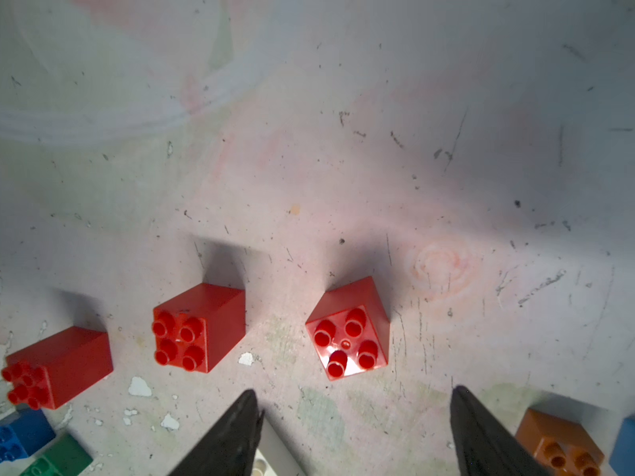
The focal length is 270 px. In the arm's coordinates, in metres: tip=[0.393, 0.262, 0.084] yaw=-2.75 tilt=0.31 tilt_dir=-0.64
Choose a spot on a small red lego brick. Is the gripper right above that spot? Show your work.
Small red lego brick: at (348, 323)
Going straight down, the gripper lands at: (361, 345)
Offset right in the picture ≈ -0.007 m
Offset up in the picture ≈ 0.009 m
Picture right, in the arm's axes = (cos(yaw), sin(yaw)) = (cos(-2.75), sin(-2.75)) = (-0.924, -0.382)
Picture up, in the arm's axes = (-sin(yaw), cos(yaw)) = (0.382, -0.924)
Move = offset right · picture right + offset up · picture up = -0.007 · (-0.924, -0.382) + 0.009 · (0.382, -0.924) = (0.010, -0.006) m
New position = tip + move = (0.393, 0.262) + (0.010, -0.006) = (0.403, 0.256) m
Length of the move = √(0.010² + (-0.006)²) = 0.012 m
Lined up (within 0.02 m)? 0.012 < 0.02, so yes
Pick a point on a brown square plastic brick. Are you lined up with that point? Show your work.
Brown square plastic brick: at (557, 442)
Going straight down, the gripper lands at: (361, 345)
Offset right in the picture ≈ 0.105 m
Offset up in the picture ≈ -0.057 m
Picture right, in the arm's axes = (cos(yaw), sin(yaw)) = (cos(-2.75), sin(-2.75)) = (-0.924, -0.382)
Picture up, in the arm's axes = (-sin(yaw), cos(yaw)) = (0.382, -0.924)
Move = offset right · picture right + offset up · picture up = 0.105 · (-0.924, -0.382) + (-0.057) · (0.382, -0.924) = (-0.119, 0.013) m
New position = tip + move = (0.393, 0.262) + (-0.119, 0.013) = (0.274, 0.275) m
Length of the move = √((-0.119)² + 0.013²) = 0.120 m
Lined up (within 0.02 m)? 0.120 ≥ 0.02, so no
